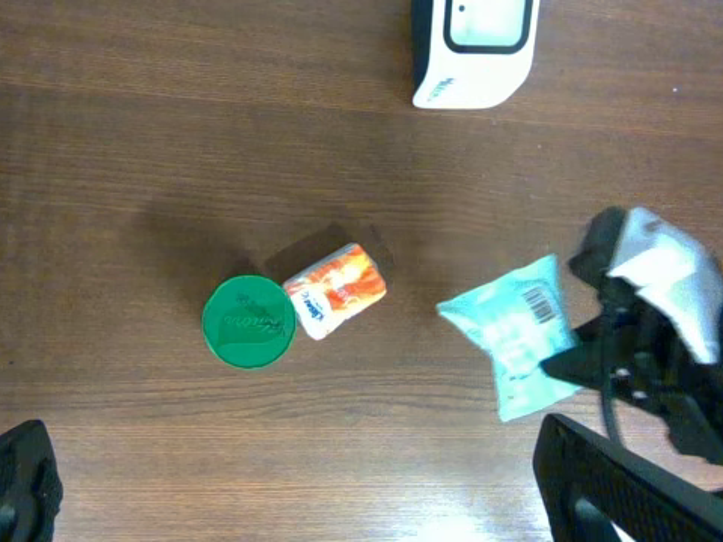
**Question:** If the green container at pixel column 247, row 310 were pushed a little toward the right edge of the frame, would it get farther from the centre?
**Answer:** no

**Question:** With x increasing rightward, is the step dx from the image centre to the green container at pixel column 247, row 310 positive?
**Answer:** no

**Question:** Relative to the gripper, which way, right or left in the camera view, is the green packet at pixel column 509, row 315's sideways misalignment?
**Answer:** right

